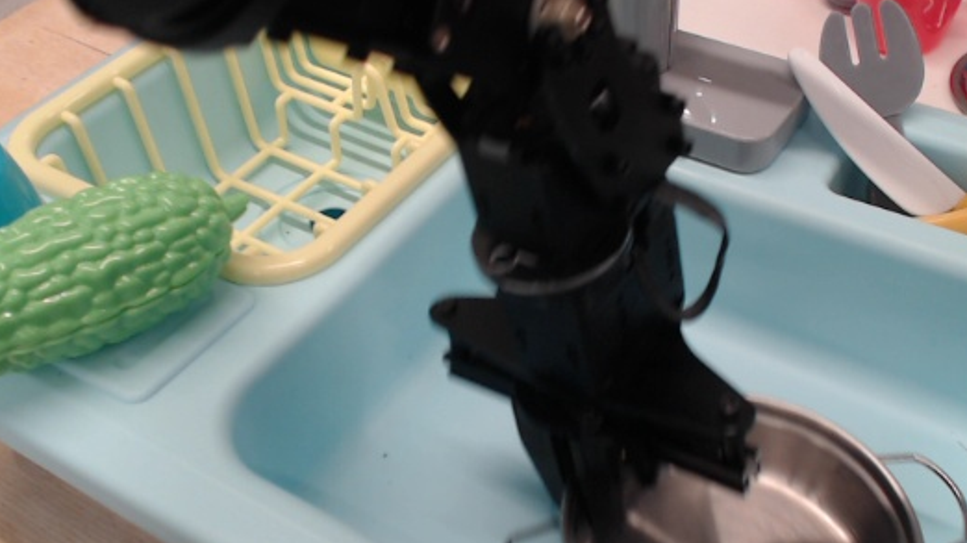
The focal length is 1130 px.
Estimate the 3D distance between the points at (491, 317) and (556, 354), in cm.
3.7
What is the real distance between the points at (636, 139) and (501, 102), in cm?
3.3
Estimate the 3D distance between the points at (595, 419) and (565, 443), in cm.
2.2
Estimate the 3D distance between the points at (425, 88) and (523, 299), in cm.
6.1
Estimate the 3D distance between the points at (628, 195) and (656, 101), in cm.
2.2
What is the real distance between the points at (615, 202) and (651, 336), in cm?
6.2
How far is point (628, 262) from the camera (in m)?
0.29
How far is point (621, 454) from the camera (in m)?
0.31
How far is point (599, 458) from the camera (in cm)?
31.5
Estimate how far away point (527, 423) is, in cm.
32.6
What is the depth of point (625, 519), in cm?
33.7
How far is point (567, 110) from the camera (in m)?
0.23
